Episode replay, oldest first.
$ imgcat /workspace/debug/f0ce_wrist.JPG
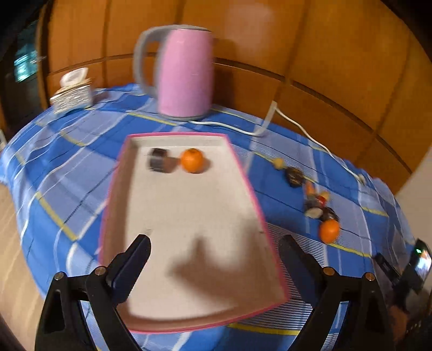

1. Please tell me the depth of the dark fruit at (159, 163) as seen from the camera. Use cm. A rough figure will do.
24 cm
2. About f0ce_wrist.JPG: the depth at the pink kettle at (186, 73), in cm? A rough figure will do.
30 cm
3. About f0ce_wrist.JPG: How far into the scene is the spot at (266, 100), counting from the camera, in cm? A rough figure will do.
46 cm
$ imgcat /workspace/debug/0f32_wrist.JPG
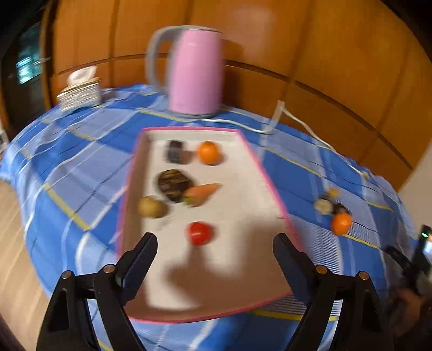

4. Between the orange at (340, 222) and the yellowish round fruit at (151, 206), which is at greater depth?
The orange
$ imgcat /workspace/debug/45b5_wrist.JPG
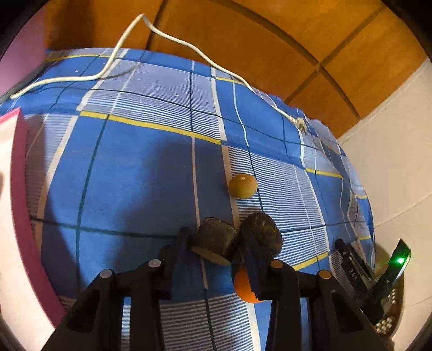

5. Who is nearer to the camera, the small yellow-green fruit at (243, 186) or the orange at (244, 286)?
The orange
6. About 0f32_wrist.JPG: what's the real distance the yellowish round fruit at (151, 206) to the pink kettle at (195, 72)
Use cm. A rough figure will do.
31 cm
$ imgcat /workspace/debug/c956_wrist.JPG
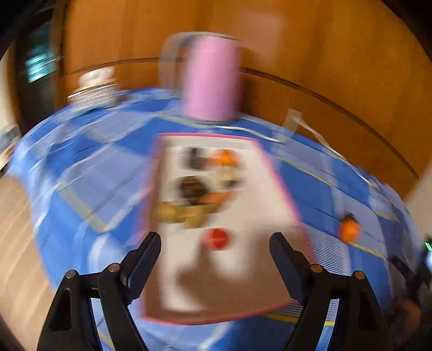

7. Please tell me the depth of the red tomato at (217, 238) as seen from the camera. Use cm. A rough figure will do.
17 cm
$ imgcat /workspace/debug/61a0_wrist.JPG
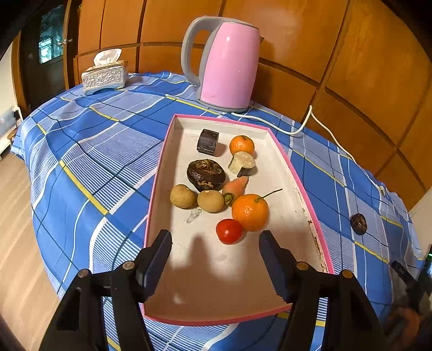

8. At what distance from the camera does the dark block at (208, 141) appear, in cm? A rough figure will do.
23 cm
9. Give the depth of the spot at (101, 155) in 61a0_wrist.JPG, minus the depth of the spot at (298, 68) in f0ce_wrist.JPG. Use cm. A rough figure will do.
-13 cm
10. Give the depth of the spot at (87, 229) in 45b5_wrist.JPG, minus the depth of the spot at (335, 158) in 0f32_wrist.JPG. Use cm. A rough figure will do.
-32 cm
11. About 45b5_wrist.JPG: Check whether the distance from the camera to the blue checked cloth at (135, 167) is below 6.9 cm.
No
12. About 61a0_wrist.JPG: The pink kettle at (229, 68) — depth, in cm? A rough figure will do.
30 cm
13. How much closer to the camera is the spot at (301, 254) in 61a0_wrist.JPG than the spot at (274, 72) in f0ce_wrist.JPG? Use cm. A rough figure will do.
21 cm
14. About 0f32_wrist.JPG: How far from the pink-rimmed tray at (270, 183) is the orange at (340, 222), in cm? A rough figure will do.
15 cm
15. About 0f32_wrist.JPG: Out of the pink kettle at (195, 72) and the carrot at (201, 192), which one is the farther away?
The pink kettle
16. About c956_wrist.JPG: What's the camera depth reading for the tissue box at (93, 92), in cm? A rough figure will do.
40 cm
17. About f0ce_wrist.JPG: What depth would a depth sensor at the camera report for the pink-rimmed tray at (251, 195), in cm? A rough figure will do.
22 cm
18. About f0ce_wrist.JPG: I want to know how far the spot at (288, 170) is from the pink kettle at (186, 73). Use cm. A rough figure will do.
30 cm
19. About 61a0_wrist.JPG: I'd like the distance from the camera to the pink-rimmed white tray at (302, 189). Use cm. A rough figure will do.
21 cm
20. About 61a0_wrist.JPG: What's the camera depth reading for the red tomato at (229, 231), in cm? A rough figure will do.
15 cm
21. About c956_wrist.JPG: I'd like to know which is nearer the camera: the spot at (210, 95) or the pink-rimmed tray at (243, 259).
The pink-rimmed tray at (243, 259)
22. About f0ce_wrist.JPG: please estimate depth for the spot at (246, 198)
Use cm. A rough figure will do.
23 cm
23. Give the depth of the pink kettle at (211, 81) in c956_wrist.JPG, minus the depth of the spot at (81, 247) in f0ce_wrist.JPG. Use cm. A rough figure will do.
18 cm
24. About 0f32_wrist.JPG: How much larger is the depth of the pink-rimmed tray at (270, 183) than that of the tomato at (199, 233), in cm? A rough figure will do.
6 cm
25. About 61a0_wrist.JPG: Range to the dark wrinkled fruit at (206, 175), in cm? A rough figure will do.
19 cm
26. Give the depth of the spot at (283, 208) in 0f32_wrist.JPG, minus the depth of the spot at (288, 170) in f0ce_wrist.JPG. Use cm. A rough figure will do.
-11 cm
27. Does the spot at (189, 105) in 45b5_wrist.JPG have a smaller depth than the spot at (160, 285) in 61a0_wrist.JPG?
No
